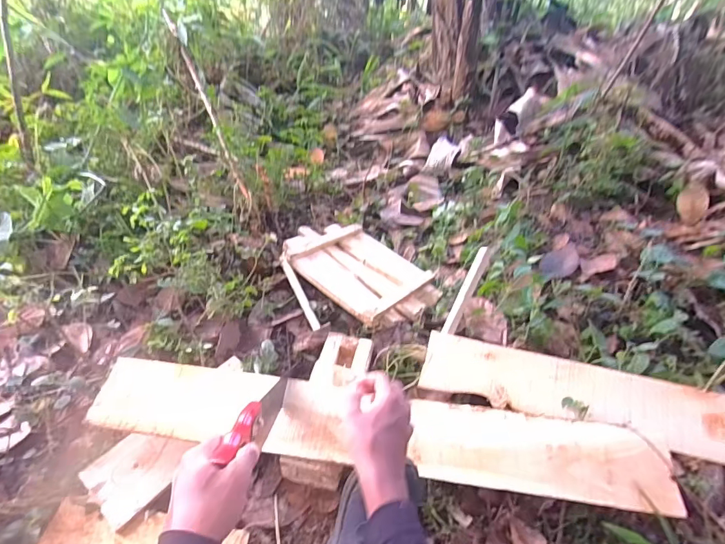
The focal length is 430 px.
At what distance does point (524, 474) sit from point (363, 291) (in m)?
0.470

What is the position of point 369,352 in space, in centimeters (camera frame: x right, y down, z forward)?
(1.3, 15.2, 80.9)

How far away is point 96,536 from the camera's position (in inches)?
25.02

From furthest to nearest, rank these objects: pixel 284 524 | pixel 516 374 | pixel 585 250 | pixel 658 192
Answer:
pixel 658 192 > pixel 585 250 > pixel 516 374 > pixel 284 524

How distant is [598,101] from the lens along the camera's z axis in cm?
133.0

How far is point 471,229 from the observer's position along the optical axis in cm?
111.6

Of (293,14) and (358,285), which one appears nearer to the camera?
(358,285)

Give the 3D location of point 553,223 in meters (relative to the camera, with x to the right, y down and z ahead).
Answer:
(0.504, -0.127, 1.133)

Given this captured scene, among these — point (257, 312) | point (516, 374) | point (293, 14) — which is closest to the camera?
point (516, 374)

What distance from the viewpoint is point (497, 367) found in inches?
30.63

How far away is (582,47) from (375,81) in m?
0.857

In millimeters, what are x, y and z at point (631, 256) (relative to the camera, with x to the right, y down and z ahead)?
(626, -35, 996)

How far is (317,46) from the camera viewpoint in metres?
2.132

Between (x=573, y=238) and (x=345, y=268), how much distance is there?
1.934 feet

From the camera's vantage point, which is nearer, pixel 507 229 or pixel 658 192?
pixel 507 229

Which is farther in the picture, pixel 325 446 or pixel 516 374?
pixel 516 374

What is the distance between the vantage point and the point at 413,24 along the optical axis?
223.4 cm

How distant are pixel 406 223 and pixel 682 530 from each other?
831 millimetres

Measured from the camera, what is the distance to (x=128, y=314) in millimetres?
939

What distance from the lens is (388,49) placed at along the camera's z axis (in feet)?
7.506

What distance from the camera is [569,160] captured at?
1250mm

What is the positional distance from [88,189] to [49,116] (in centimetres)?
76.2

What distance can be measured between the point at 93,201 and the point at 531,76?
1553 millimetres
